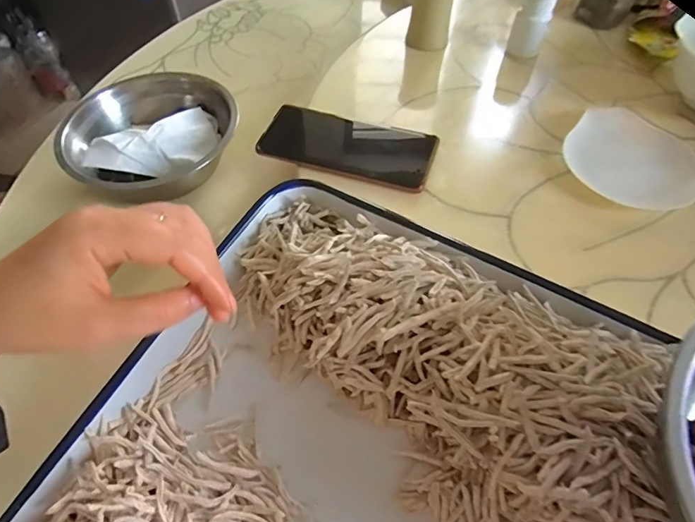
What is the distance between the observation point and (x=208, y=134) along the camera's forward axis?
0.456 metres

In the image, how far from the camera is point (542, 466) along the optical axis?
0.766 feet

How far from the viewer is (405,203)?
38.9 cm

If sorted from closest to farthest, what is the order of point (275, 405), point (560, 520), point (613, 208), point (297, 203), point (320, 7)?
point (560, 520), point (275, 405), point (297, 203), point (613, 208), point (320, 7)

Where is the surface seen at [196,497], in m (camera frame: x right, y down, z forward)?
(-0.088, 0.137, 0.250)

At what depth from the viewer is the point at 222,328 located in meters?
0.324

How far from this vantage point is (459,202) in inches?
15.32

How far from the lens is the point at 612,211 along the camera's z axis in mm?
385

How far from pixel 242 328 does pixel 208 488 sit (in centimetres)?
10.9

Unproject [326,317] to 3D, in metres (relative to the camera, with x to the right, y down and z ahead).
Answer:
(-0.015, 0.036, 0.283)

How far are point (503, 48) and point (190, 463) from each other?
515 mm

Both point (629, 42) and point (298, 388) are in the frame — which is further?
point (629, 42)

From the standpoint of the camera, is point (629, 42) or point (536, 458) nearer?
point (536, 458)

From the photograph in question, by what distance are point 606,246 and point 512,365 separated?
6.90 inches

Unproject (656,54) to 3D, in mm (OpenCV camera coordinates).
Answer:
(325, -218, 499)

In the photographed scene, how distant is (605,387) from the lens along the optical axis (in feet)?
0.792

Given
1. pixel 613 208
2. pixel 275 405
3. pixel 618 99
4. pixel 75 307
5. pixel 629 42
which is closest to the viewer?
pixel 75 307

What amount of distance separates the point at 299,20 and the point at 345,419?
0.574m

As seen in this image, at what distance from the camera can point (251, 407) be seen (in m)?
0.295

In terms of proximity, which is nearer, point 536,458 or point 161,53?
point 536,458

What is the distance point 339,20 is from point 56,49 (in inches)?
47.55

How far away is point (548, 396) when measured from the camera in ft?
0.798

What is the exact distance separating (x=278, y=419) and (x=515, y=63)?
0.453 meters
